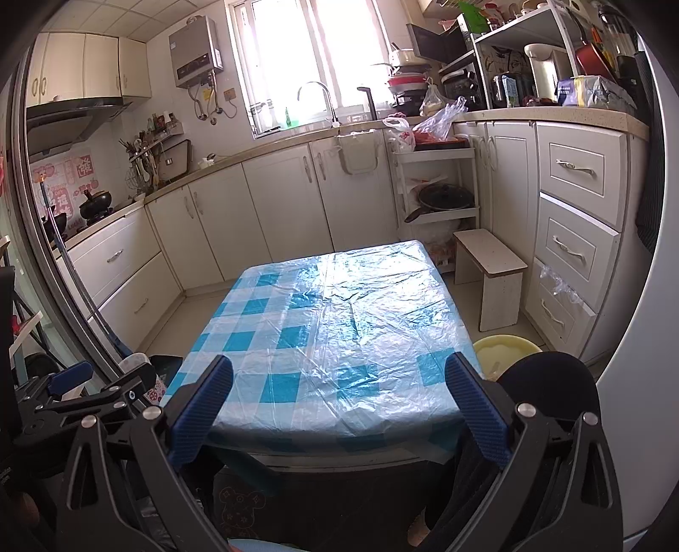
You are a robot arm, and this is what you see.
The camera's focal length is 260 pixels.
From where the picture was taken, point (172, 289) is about 1.48 metres away.
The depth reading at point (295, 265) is 0.67 metres.
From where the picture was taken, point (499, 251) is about 0.83 metres away.
